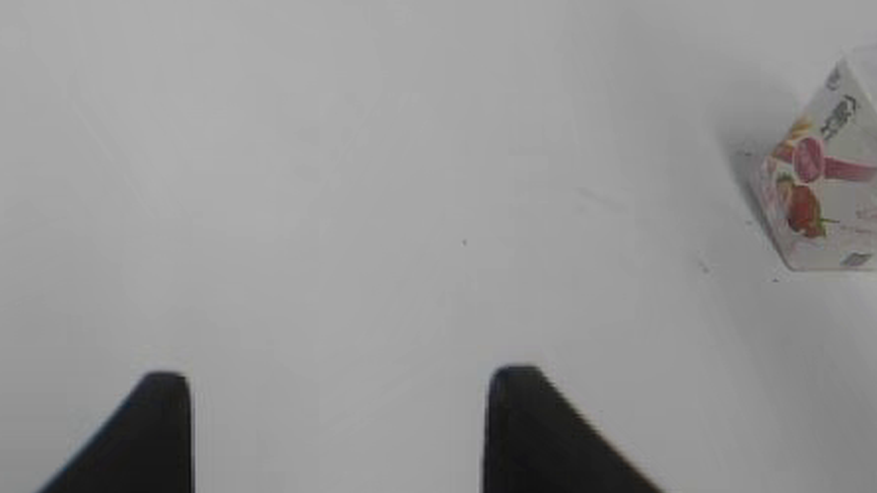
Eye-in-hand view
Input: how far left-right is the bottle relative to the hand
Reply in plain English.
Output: 206 mm right, approximately.
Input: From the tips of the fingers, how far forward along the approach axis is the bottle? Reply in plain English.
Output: Close to 260 mm.
